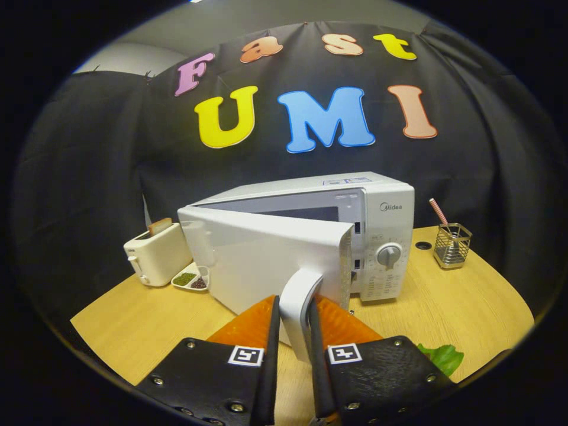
The distance between the camera and the point at x=221, y=337 comes out to 7.8 cm.
Straight-line distance, the point at x=421, y=237 to the point at x=221, y=337: 65.9 cm.
Comparing the point at x=433, y=306 and the point at x=421, y=237, the smaller distance from the camera belongs to the point at x=433, y=306.
Between the point at x=186, y=109 and the point at x=428, y=125, the lens is nearest to the point at x=428, y=125.
Measured from the camera, the point at x=239, y=252 is 19.5 cm away.
The point at x=428, y=125 and the point at x=186, y=109 sit about 110.1 cm from each other.
The estimated distance from the point at x=433, y=306 to the point at x=239, y=252 is 34.8 cm.
The depth of the point at x=433, y=177 is 55.6 cm.
